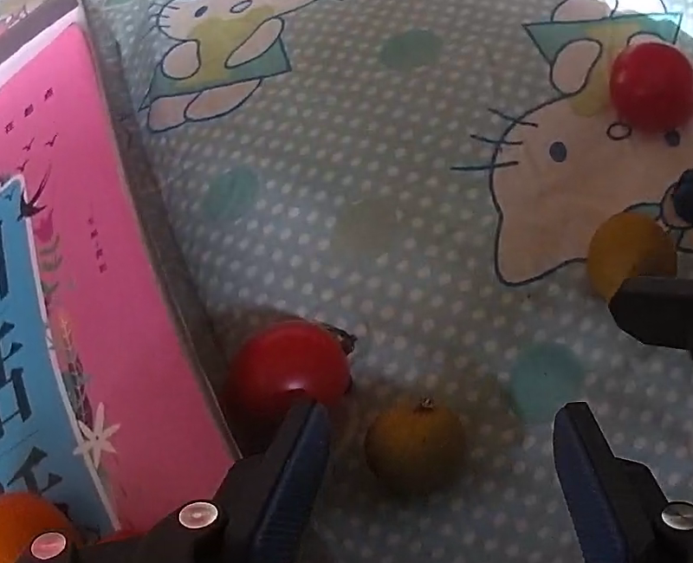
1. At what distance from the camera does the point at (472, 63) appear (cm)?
17 cm.
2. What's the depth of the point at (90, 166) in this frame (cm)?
19 cm.
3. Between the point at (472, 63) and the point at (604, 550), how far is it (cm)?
16 cm.
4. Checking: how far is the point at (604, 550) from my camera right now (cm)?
7 cm.
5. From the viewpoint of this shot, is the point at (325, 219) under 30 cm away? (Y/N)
Y.
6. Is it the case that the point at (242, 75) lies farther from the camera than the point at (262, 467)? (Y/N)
Y.
